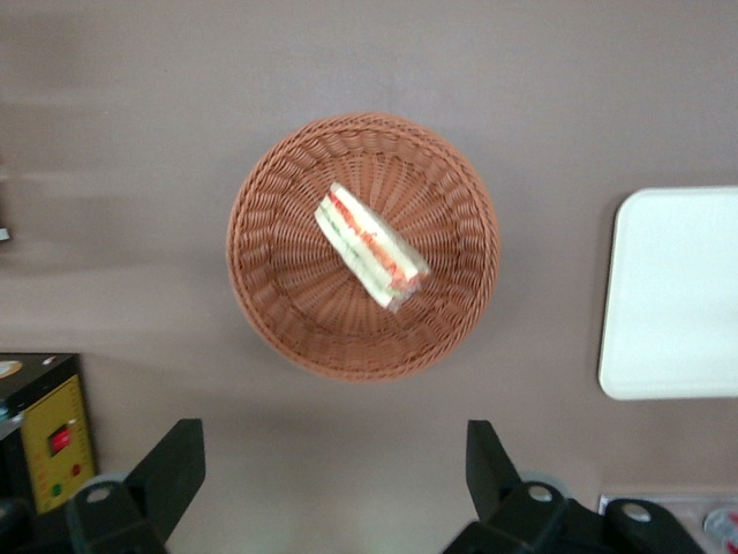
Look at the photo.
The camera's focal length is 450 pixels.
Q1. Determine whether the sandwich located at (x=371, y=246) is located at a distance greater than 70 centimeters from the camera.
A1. No

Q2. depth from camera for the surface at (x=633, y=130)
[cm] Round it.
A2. 50 centimeters

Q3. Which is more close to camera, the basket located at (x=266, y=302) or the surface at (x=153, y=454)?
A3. The surface at (x=153, y=454)

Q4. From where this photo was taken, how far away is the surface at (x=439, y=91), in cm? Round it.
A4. 49 centimeters

